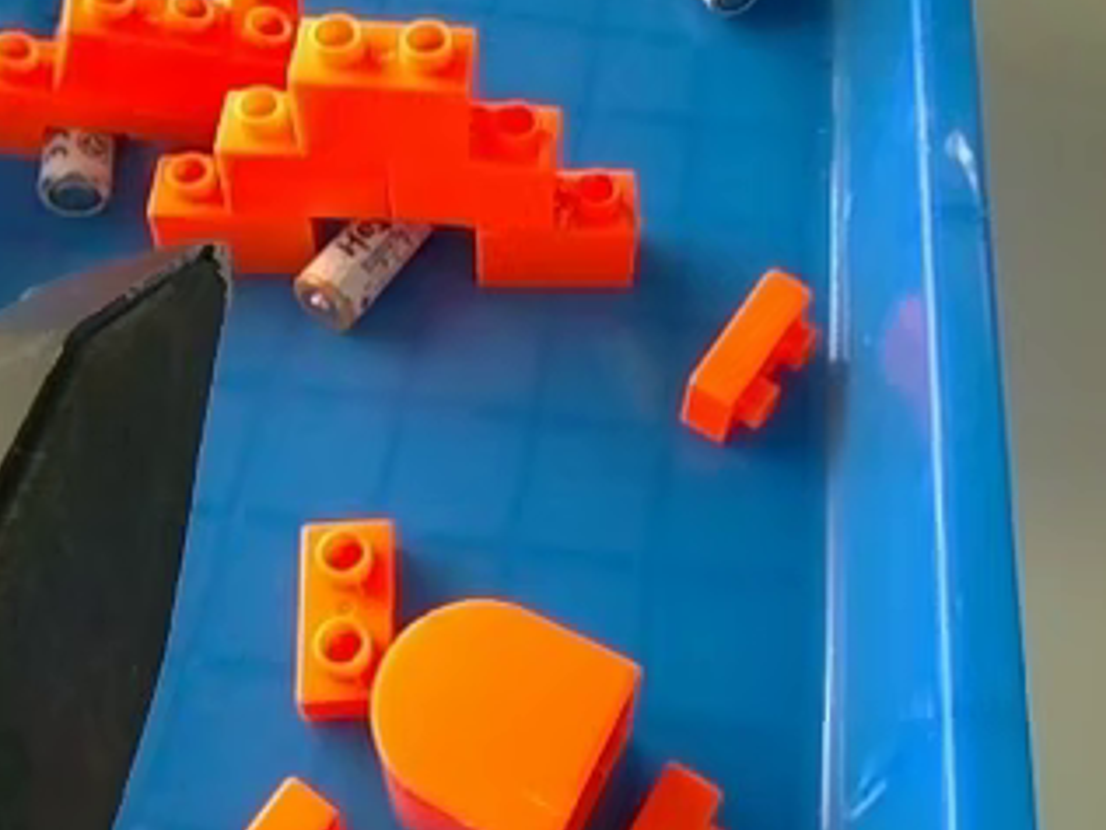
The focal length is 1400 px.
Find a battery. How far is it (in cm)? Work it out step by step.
Position in the image: (355, 267)
Endpoints: (312, 312), (398, 225)
Apparent size = sqrt((398 - 312)^2 + (312 - 225)^2) = 122 px
Actual size: about 2.1 cm
Distance = focal length * actual size / apparent size = 1400 * 2.1 / 122 = 24.1 cm
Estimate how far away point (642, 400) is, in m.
0.241
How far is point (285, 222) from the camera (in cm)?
24.4
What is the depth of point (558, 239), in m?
0.245
